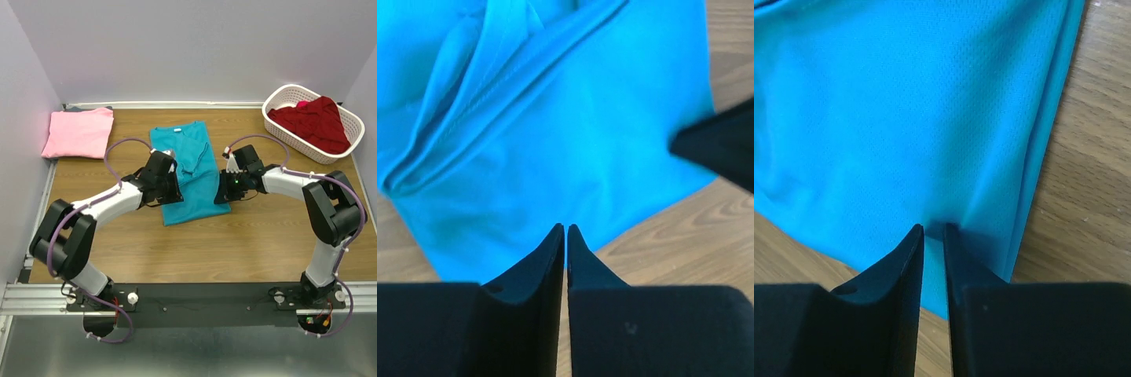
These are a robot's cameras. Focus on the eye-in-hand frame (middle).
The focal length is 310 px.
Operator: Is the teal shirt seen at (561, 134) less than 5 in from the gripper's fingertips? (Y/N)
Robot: Y.
